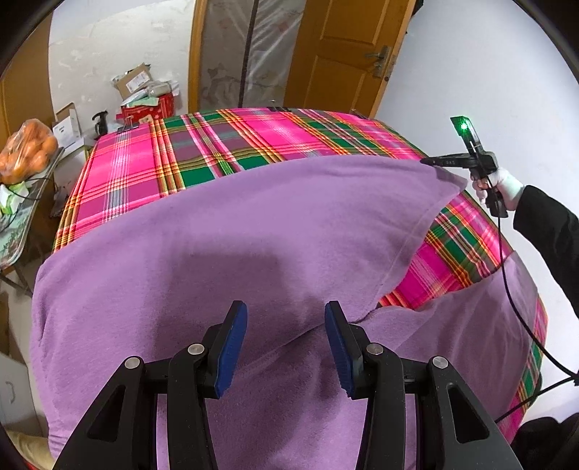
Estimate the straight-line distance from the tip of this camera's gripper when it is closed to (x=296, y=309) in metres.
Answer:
0.02

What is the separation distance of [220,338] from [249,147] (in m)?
0.28

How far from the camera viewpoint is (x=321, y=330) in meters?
0.14

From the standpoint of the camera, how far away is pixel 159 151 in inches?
10.47

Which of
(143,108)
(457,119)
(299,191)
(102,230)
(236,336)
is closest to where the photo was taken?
(236,336)

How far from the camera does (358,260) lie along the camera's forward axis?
195mm

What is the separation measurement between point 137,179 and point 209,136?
14.0 centimetres

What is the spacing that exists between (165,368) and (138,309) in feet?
0.26

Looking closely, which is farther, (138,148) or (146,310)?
(138,148)

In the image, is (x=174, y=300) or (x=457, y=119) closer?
(x=174, y=300)

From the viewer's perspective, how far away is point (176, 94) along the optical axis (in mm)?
913

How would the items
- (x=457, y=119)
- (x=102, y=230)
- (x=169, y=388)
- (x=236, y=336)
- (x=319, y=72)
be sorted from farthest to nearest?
(x=319, y=72)
(x=457, y=119)
(x=102, y=230)
(x=236, y=336)
(x=169, y=388)

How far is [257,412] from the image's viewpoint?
0.10 metres

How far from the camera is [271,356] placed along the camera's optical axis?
0.420 feet

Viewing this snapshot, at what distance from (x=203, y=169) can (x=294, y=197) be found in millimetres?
122

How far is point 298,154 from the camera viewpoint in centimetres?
30.8

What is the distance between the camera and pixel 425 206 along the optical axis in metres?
0.29

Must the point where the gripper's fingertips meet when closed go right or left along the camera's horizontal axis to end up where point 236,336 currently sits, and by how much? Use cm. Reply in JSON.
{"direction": "left", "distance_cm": 2.3}

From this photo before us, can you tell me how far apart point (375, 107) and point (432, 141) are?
1.127ft

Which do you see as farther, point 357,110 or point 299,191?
point 357,110

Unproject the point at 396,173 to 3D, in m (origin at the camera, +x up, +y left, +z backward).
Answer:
(0.124, -0.178, -0.327)

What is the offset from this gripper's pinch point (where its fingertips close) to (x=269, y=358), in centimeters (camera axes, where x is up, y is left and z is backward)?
(-3.3, 1.2, 0.3)

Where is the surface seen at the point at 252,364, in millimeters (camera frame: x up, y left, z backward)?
(-71, 22, -123)

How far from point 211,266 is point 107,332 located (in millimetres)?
96

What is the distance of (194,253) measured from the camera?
164mm

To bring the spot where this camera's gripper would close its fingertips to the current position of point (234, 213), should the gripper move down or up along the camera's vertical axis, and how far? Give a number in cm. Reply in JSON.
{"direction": "up", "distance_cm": 6.7}

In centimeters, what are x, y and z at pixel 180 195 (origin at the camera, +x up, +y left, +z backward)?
(5.1, 10.4, -19.3)
